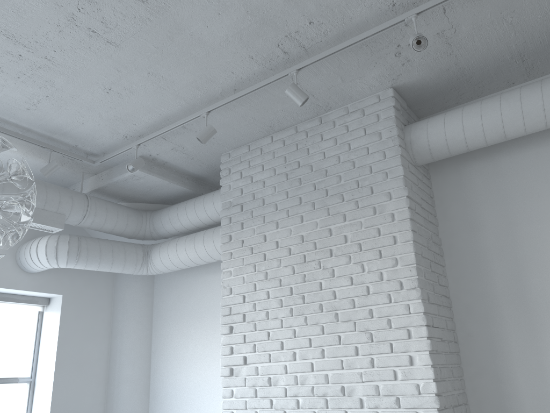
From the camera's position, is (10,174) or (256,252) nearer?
(10,174)

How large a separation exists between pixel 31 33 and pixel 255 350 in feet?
8.41

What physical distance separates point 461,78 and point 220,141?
6.44 ft

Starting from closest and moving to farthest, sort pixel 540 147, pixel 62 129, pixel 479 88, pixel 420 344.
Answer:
pixel 420 344
pixel 540 147
pixel 479 88
pixel 62 129

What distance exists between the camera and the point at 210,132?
134 inches

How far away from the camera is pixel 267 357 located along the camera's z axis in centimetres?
347

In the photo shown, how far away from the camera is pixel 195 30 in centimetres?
280

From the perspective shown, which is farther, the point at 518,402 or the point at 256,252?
the point at 256,252

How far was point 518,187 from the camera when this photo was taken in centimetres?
331

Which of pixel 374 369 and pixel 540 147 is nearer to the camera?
pixel 374 369

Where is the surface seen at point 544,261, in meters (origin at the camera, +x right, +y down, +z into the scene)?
(1.75, 0.36, 3.10)

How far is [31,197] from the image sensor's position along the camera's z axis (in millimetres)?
1764

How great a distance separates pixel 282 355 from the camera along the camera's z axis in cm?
340

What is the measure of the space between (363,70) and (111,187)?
268 centimetres

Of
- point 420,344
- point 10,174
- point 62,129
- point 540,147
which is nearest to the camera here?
point 10,174

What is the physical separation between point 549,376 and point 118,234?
378 cm

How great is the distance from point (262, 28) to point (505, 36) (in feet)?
4.97

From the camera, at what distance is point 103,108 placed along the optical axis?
3540 mm

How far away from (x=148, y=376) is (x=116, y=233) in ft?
5.08

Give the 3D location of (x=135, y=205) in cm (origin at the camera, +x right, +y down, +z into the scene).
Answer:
(-147, -1, 503)

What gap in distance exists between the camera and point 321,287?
3.36 metres

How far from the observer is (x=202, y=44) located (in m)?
2.91

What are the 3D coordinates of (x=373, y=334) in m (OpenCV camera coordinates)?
(0.63, 0.82, 3.06)
